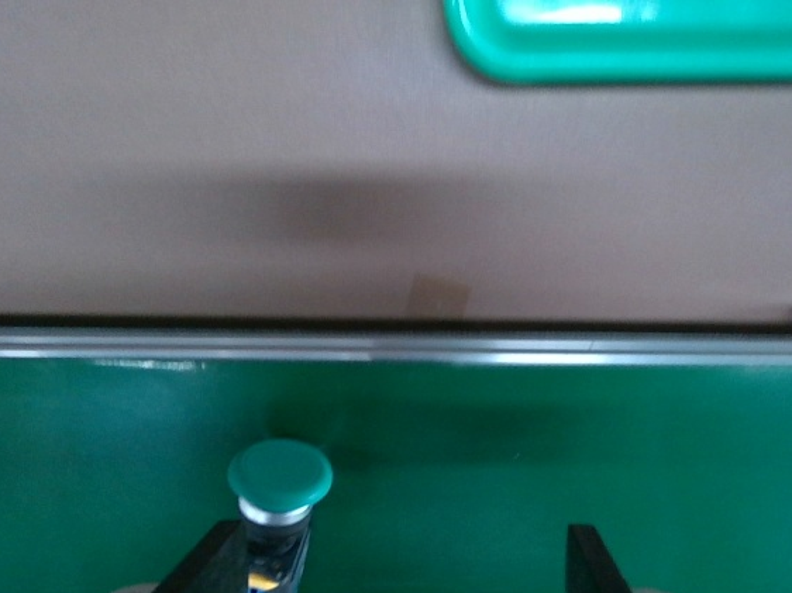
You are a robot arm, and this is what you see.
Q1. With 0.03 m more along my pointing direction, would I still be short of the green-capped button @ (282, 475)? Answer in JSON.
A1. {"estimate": true}

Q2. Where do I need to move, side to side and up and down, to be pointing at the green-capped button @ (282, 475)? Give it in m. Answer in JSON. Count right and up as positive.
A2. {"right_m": -0.052, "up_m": 0.003}

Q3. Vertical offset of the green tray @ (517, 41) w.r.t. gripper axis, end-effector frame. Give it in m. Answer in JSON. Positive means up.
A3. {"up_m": 0.174}

